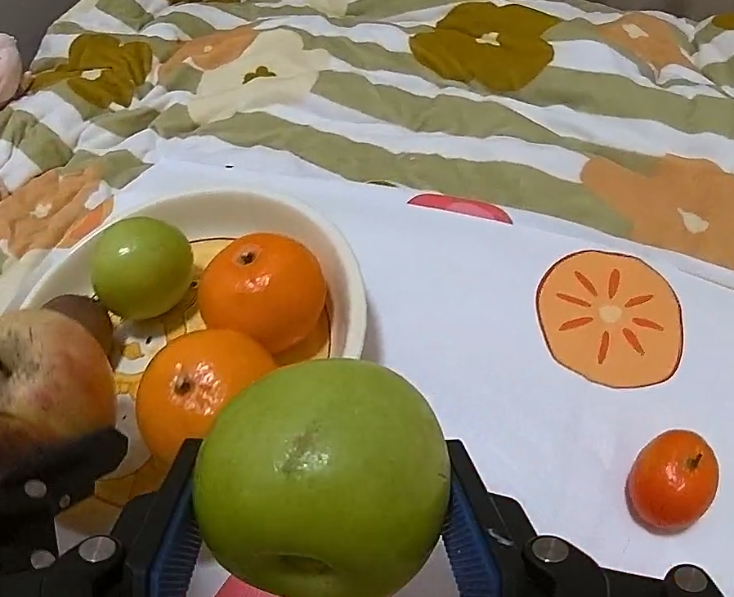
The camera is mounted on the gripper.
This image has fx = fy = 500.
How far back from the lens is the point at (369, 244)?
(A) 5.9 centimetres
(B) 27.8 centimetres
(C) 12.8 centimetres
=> (B) 27.8 centimetres
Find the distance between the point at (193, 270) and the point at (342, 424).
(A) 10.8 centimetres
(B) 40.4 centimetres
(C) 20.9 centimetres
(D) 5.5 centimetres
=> (C) 20.9 centimetres
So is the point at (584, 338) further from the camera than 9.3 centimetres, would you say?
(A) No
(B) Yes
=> (B) Yes
